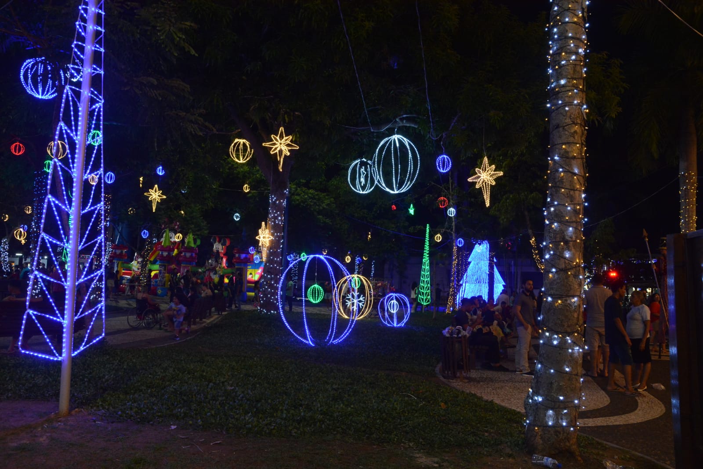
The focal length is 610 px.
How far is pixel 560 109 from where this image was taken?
249 inches

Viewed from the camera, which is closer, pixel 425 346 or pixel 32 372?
pixel 32 372

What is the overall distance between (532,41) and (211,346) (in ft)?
37.7

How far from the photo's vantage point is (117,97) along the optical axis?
13.6 m

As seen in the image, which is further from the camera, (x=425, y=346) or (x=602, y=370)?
(x=425, y=346)

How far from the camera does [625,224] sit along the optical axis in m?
29.9

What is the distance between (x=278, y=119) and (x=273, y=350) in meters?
7.18

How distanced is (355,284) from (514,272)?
98.1ft

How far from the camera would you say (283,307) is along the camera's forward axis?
19.4 m

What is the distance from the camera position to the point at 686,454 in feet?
10.7

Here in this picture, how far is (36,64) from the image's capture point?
1158 centimetres

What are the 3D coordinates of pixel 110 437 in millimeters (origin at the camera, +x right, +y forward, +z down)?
(-2445, 6184, 2064)

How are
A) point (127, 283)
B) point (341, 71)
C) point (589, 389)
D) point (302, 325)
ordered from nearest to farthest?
point (589, 389)
point (341, 71)
point (302, 325)
point (127, 283)

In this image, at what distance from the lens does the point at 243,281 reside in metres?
39.2

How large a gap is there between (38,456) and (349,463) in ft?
9.31

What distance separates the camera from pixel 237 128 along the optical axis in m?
21.1

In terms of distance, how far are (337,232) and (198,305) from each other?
78.5 ft

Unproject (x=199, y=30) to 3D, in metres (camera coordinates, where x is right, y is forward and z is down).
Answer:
(-3.88, 15.50, -5.20)

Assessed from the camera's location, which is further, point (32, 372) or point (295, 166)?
point (295, 166)

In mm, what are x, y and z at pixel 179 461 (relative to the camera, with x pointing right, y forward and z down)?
(-1542, 5453, 2033)

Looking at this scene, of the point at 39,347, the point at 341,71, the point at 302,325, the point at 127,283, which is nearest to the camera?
the point at 39,347

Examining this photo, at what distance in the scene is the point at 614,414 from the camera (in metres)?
8.93

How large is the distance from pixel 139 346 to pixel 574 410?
11.0 metres
